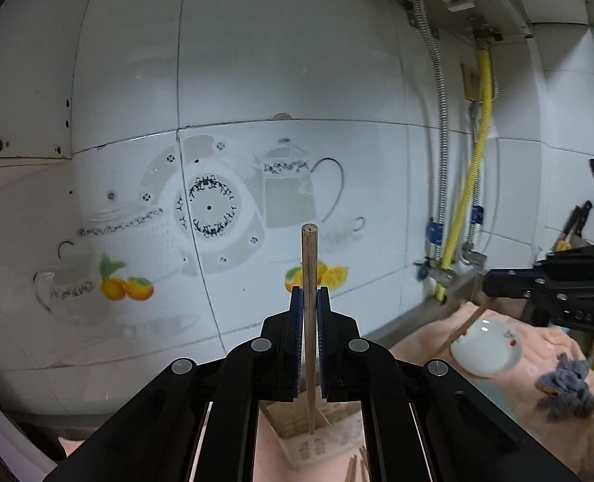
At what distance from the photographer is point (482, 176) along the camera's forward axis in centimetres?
50.7

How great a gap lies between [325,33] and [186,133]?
220 mm

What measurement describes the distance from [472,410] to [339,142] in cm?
31.4

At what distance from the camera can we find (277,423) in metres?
0.268

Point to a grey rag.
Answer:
[566, 389]

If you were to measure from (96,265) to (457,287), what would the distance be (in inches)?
26.99

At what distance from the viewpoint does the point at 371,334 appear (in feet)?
1.425

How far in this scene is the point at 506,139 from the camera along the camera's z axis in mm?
418

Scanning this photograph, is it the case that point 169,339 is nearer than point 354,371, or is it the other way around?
point 354,371

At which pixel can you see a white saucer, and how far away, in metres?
[487,349], 0.427 metres

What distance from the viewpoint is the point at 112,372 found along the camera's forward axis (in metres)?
0.247

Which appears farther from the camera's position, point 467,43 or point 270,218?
point 467,43

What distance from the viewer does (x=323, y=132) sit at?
0.294 meters

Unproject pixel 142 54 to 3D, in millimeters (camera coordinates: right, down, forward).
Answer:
(-165, -189, 176)

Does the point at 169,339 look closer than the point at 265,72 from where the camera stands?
No

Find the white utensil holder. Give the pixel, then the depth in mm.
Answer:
(304, 439), 241 mm

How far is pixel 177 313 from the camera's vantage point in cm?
27.4

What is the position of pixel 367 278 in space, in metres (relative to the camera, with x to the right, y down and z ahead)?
(0.112, 0.060, 0.396)

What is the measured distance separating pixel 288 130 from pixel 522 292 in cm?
28.0

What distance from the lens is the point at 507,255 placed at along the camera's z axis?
1.626 ft
